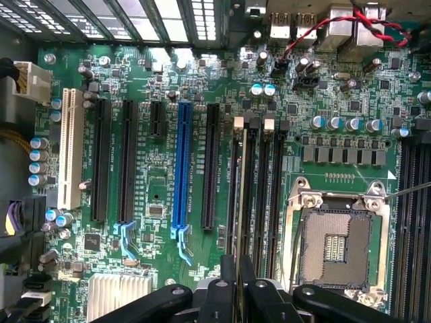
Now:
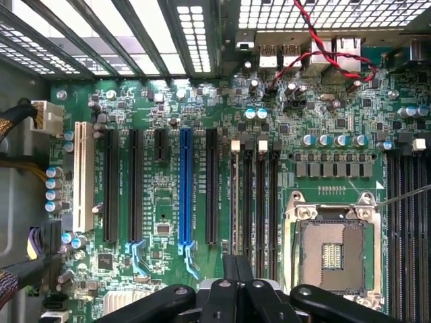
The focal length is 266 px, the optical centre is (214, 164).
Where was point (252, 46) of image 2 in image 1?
[263, 12]
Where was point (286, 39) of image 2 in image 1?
[302, 6]
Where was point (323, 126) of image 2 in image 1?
[335, 107]
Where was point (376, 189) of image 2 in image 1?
[388, 179]
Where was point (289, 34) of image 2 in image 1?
[306, 0]
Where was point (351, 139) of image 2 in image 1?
[365, 124]
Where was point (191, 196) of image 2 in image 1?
[188, 177]
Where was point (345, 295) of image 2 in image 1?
[346, 290]
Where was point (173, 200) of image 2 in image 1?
[168, 180]
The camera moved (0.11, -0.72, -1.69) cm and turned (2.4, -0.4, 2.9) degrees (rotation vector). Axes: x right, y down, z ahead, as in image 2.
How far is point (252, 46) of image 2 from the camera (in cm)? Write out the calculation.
Same point in image 1: (263, 12)
Lens distortion: small
Corrected for the turn = (263, 12) rotated by (-2.4, 0.4, -2.9) degrees = (256, 24)
Shift in y = 24 − 46 = -22 px
Pixels from centre = 24 − 164 = -140 px
Depth = (focal length × move down − pixels from centre × move ahead) ÷ shift = (266 × (-0.72) − (-140) × (-1.69)) ÷ (-22) = (-191.52 − 236.6) ÷ (-22) = -428.12 ÷ (-22) = 19.5 cm
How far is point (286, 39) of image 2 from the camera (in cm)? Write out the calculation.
Same point in image 1: (302, 6)
Lens distortion: small
Corrected for the turn = (302, 6) rotated by (-2.4, 0.4, -2.9) degrees = (294, 16)
Shift in y = 16 − 39 = -23 px
Pixels from centre = 16 − 164 = -148 px
Depth = (focal length × move down − pixels from centre × move ahead) ÷ shift = (266 × (-0.72) − (-148) × (-1.69)) ÷ (-23) = (-191.52 − 250.12) ÷ (-23) = -441.64 ÷ (-23) = 19.2 cm
